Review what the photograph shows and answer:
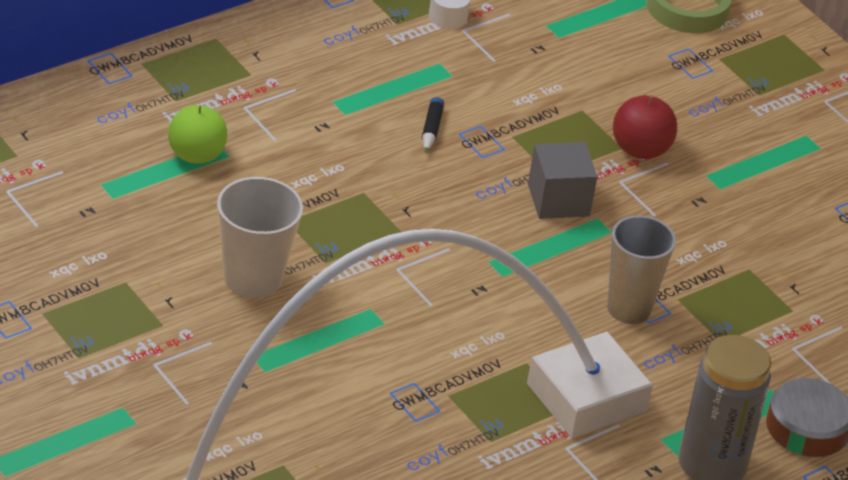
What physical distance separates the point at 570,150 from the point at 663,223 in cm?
18.3

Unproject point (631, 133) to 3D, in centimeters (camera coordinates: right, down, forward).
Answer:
(22.5, -11.5, 344.7)

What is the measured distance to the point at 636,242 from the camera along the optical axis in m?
3.279

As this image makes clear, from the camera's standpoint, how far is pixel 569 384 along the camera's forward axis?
10.342 ft

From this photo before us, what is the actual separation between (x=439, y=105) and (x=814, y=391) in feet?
1.859

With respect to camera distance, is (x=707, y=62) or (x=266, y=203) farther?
(x=707, y=62)

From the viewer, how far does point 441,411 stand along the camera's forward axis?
3.163 metres

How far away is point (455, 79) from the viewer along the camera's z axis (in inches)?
139.97

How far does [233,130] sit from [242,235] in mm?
287

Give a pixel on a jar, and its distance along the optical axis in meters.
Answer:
[725, 409], 3.049 meters

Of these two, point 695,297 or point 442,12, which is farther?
point 442,12

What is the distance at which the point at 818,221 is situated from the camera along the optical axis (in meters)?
3.442

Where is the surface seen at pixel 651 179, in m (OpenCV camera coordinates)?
(0.247, -0.066, 3.464)

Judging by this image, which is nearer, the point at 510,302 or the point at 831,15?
the point at 510,302

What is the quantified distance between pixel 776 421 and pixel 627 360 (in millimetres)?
160

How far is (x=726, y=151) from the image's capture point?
11.526 feet

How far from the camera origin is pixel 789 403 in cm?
317.5

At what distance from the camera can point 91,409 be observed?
3.112 metres

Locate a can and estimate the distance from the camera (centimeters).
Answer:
[808, 417], 316.3 centimeters
